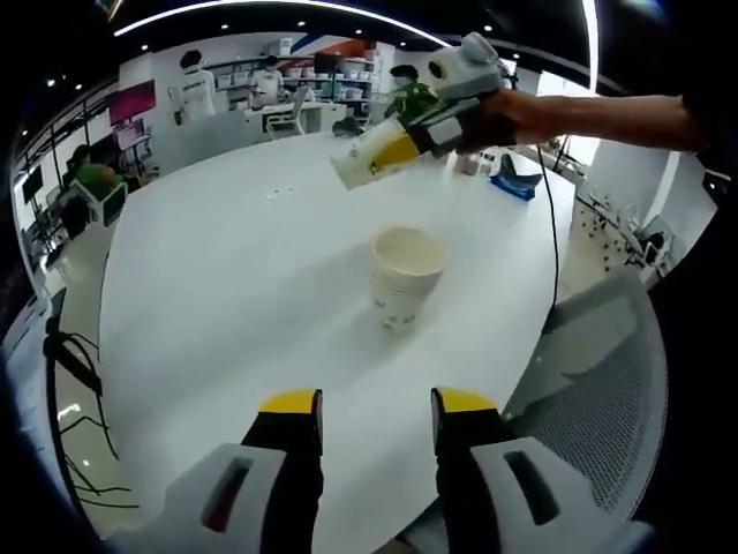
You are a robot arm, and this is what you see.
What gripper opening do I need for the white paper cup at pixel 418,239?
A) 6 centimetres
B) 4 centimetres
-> A
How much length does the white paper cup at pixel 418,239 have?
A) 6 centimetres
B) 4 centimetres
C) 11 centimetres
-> C
